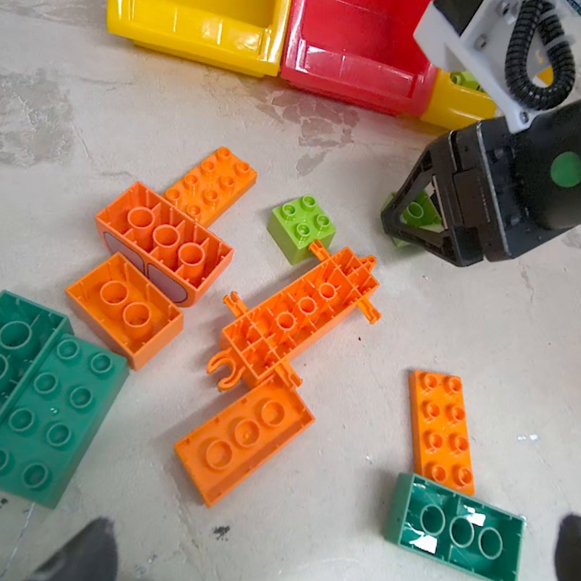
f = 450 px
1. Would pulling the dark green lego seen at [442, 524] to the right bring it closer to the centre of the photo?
no
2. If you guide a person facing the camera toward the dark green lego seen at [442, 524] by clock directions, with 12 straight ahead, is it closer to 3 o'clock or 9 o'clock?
9 o'clock
